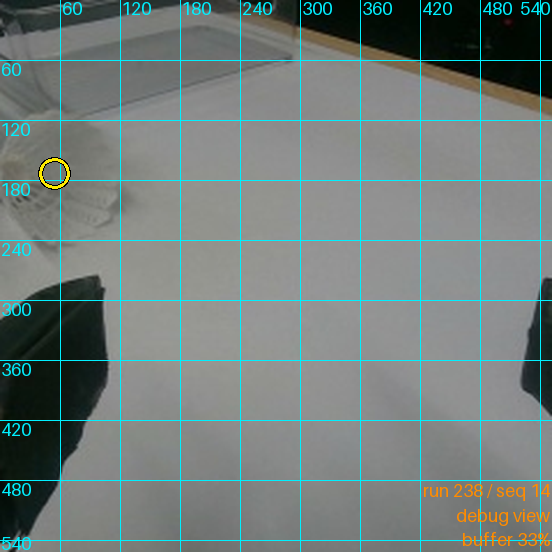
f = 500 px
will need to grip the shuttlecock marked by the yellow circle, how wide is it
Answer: Approx. 2 inches
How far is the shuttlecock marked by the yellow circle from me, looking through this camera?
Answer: Approx. 10 inches
